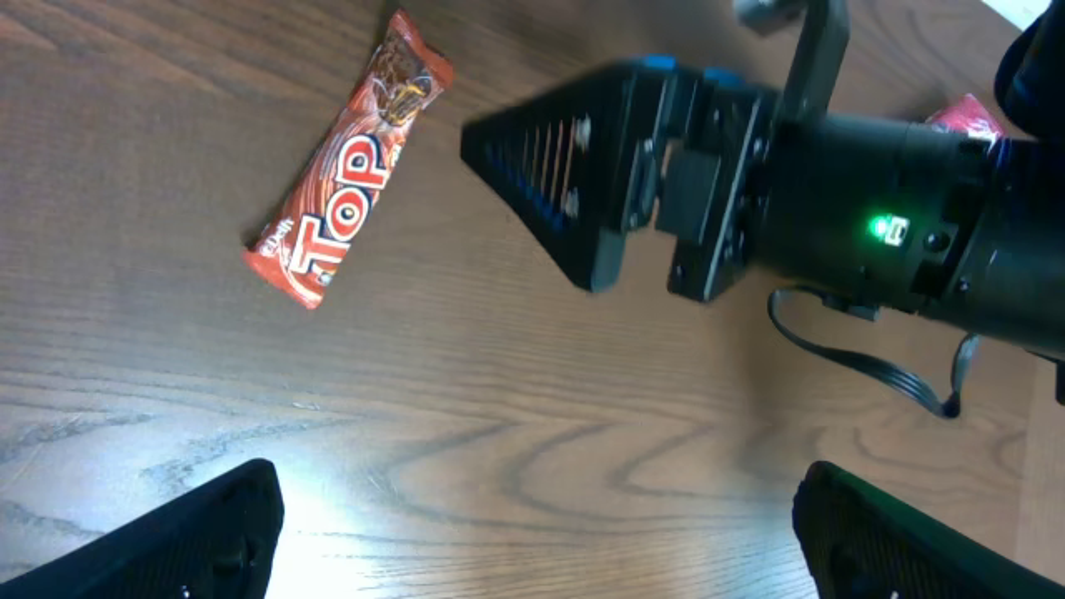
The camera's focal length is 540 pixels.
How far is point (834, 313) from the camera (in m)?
0.550
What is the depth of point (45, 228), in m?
0.269
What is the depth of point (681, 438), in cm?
46.5
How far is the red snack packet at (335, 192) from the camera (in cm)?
32.9
